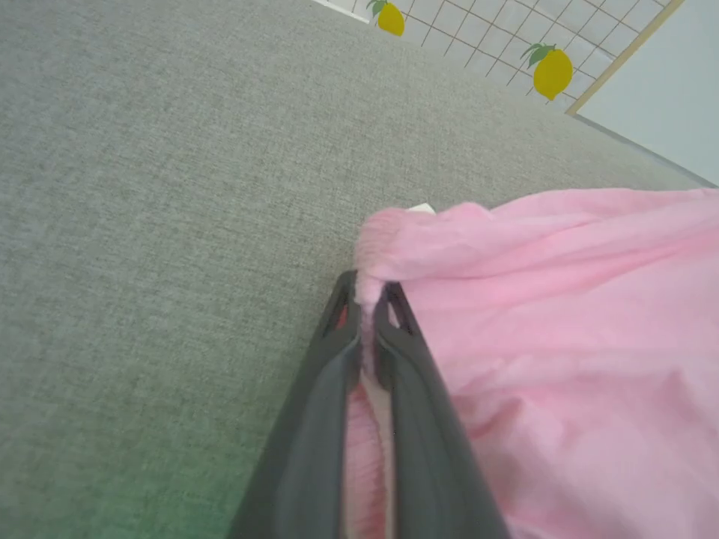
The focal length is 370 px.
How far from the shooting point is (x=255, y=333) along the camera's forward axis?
0.122 m

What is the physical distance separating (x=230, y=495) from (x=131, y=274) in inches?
2.92

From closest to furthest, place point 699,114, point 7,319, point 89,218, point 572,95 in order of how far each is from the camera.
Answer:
1. point 7,319
2. point 89,218
3. point 572,95
4. point 699,114

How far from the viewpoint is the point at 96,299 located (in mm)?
112

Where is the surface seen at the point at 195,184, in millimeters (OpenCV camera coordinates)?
(-65, -34, 142)

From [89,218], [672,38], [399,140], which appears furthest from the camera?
[672,38]

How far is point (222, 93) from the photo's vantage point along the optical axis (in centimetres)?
17.3

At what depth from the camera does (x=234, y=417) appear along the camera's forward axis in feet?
0.347

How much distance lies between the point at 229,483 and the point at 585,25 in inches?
33.23

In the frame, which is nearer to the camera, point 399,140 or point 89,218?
point 89,218

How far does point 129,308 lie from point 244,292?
0.115 feet

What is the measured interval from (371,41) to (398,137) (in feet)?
0.332

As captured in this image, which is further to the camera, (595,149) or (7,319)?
(595,149)

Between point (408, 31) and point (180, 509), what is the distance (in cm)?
80.2

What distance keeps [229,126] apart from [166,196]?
0.158 feet

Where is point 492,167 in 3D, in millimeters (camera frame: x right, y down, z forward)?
(76, -59, 212)

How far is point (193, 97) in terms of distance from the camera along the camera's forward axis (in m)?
0.165

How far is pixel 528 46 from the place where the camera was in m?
0.677

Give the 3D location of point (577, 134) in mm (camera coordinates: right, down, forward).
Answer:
(167, -104, 279)

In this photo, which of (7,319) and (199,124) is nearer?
(7,319)

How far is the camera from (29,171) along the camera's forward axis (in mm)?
124

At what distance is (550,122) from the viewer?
27.5 centimetres

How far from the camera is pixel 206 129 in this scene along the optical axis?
6.21 inches
